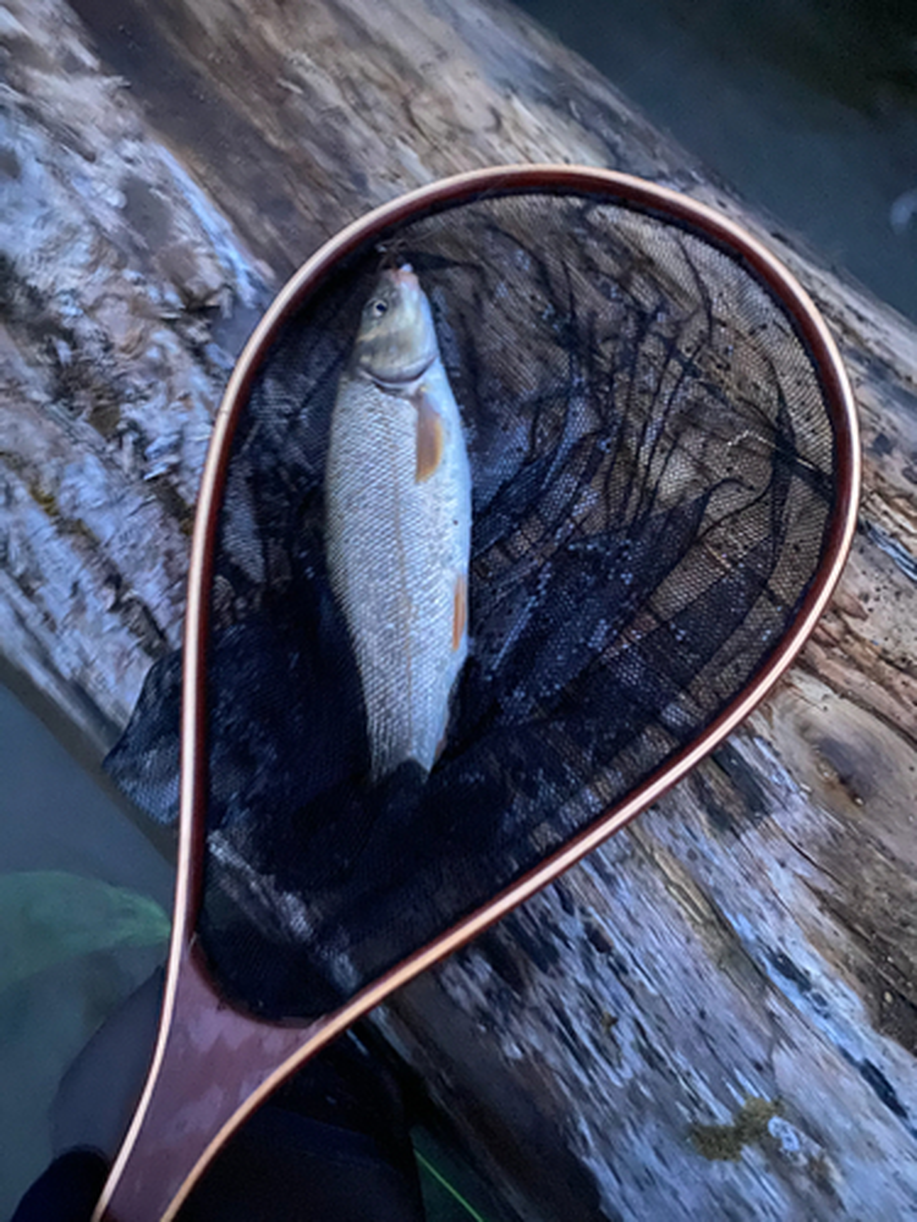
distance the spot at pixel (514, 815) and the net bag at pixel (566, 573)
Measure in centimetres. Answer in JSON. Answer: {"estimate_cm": 12.0}
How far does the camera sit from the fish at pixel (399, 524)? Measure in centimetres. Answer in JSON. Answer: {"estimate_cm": 45.5}
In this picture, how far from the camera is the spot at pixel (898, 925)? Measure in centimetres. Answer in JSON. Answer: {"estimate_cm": 44.2}
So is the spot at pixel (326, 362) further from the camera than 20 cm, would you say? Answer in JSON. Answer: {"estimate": true}
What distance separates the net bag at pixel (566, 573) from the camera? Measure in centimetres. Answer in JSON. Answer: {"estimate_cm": 47.2}
